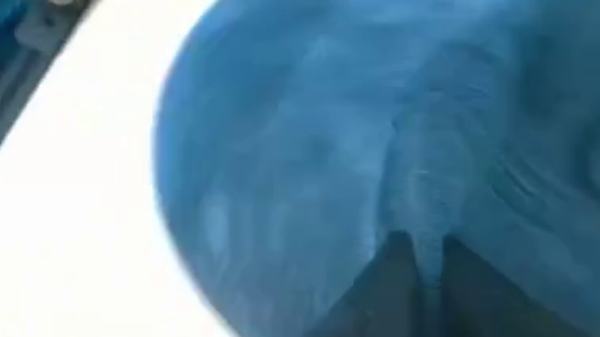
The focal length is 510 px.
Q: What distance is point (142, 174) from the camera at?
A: Roughly 201 millimetres.
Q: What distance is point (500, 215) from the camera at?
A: Roughly 111 millimetres.
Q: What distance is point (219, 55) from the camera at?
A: Roughly 166 millimetres.
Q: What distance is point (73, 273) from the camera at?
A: Roughly 201 millimetres.
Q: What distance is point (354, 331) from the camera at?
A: Roughly 63 millimetres.
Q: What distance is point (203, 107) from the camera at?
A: Roughly 164 millimetres.
